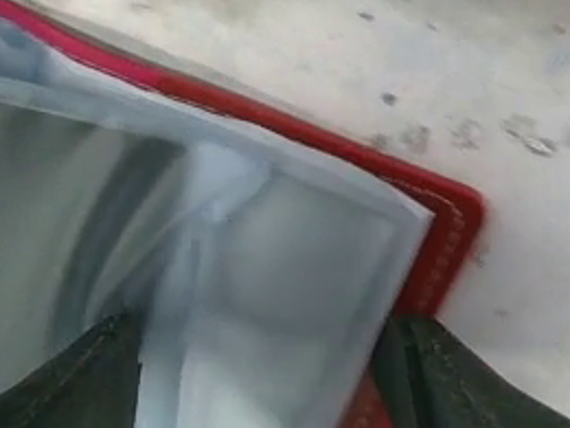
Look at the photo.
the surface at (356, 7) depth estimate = 13.2 cm
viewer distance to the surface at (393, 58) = 13.4 cm
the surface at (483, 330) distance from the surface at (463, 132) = 3.7 cm
